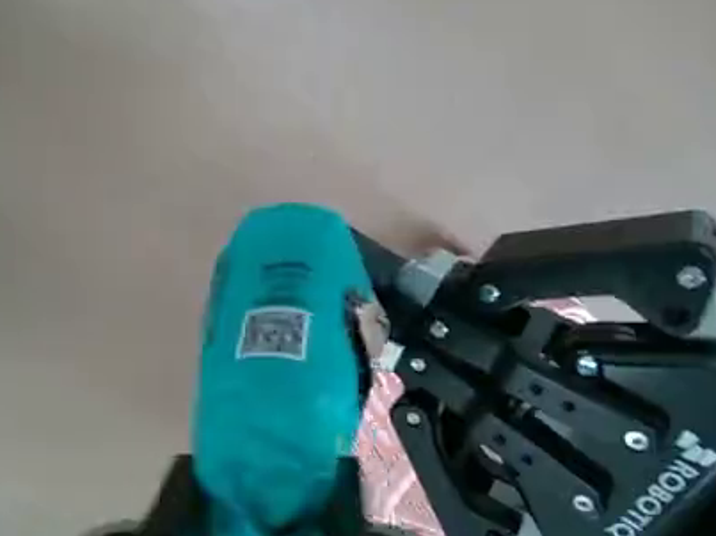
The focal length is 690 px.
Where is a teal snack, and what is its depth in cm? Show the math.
Location: (274, 382)
Edges: (191, 419), (354, 442)
Apparent size = sqrt((354 - 191)^2 + (442 - 419)^2) = 165 px
Actual size ≈ 3.3 cm
Distance from the camera = focal length * actual size / apparent size = 690 * 3.3 / 165 = 13.8 cm
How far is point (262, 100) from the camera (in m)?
0.544
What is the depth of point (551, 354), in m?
0.190
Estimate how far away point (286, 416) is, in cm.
13.2
